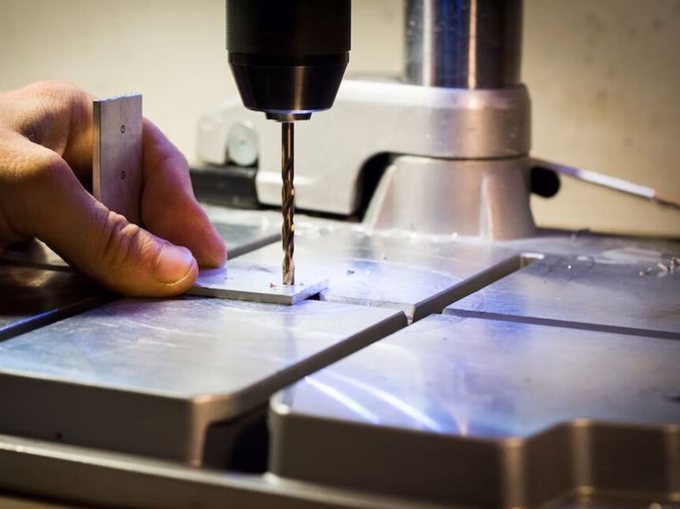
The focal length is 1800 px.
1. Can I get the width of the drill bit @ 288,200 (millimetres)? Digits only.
4
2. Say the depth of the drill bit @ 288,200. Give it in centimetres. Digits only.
63
